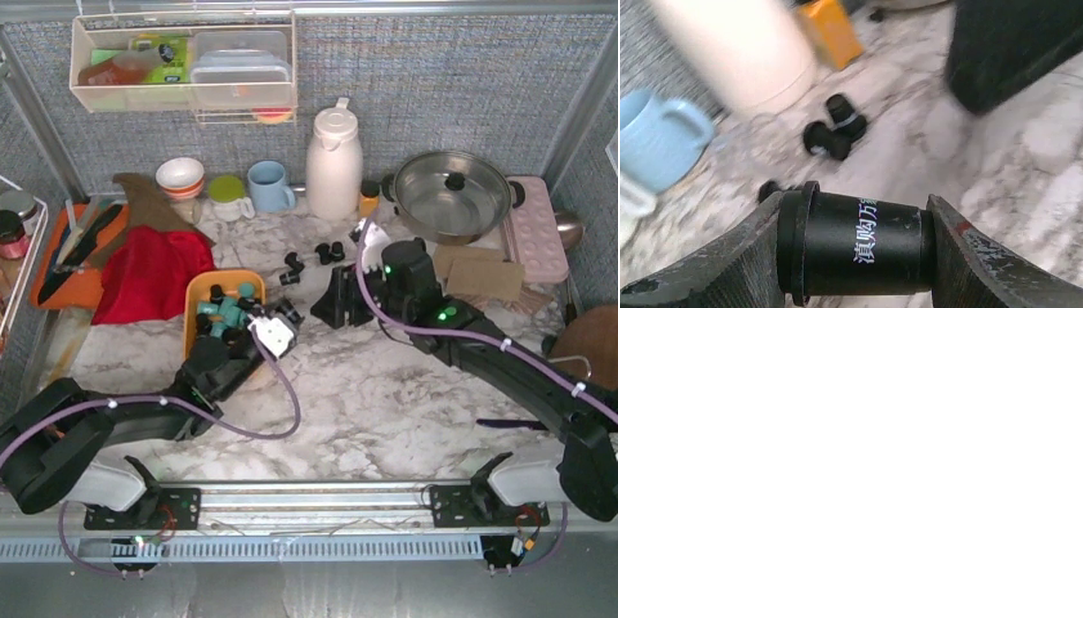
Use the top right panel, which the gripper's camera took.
[request] side-to-side offset of the black capsule at (x=860, y=244) from fingertips
(Unit: cm)
[reply] That's 0.5 cm to the right.
[request] What distance separates the black capsule at (x=860, y=244) from the camera? (Unit: cm)
[reply] Roughly 12.1 cm from the viewpoint.
